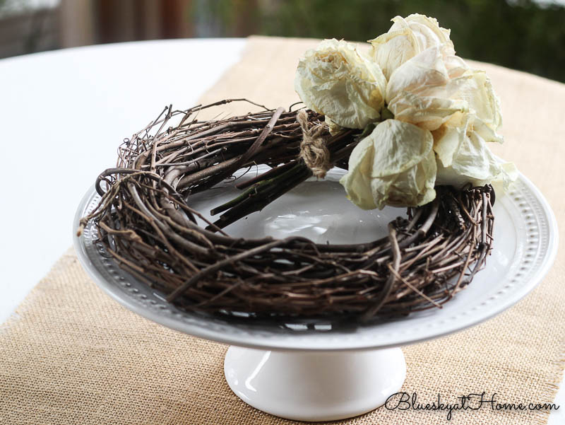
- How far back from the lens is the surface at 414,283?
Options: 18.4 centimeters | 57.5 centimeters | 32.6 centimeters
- 57.5 centimeters
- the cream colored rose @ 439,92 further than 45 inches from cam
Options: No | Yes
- No
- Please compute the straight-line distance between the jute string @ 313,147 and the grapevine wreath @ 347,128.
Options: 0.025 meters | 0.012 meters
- 0.025 meters
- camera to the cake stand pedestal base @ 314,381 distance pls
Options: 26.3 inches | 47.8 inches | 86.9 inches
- 26.3 inches
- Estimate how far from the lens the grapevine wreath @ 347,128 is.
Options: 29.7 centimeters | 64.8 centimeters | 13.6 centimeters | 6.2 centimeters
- 64.8 centimeters
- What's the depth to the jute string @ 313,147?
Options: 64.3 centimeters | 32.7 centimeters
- 64.3 centimeters
